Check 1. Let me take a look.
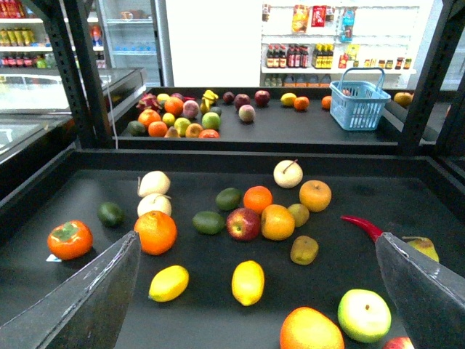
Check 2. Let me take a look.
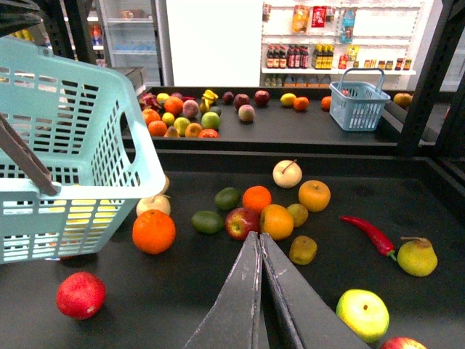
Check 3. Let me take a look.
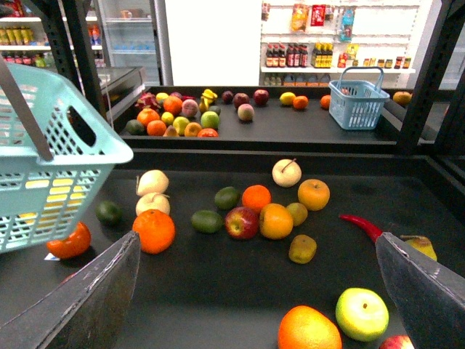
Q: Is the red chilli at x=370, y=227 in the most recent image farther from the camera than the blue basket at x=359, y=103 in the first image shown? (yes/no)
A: No
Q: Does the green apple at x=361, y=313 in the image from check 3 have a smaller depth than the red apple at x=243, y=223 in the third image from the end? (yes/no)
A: Yes
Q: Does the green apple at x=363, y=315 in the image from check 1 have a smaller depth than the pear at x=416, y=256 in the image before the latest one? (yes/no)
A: Yes
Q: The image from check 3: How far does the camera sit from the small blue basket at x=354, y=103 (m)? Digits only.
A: 1.298
